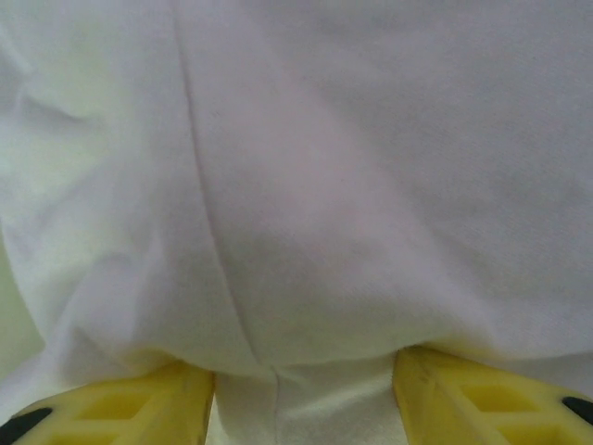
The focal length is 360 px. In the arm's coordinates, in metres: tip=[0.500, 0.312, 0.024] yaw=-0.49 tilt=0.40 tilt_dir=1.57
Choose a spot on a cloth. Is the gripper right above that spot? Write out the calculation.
Cloth: pixel (210, 176)
Going straight down, the gripper lands at: (305, 364)
Gap right in the image ≈ -0.015 m
Gap up in the image ≈ 0.049 m
Image right, in the arm's axes = (cos(yaw), sin(yaw)) = (cos(-0.49), sin(-0.49)) = (0.882, -0.471)
Image up, in the arm's axes = (-sin(yaw), cos(yaw)) = (0.471, 0.882)
Move = gap right * image right + gap up * image up = -0.015 * (0.882, -0.471) + 0.049 * (0.471, 0.882) = (0.010, 0.050) m
Target = tip + move = (0.500, 0.312) + (0.010, 0.050) = (0.510, 0.362) m
Length of the move = sqrt(0.010^2 + 0.050^2) = 0.051 m
Lined up (within 0.02 m)? 0.051 >= 0.02, so no
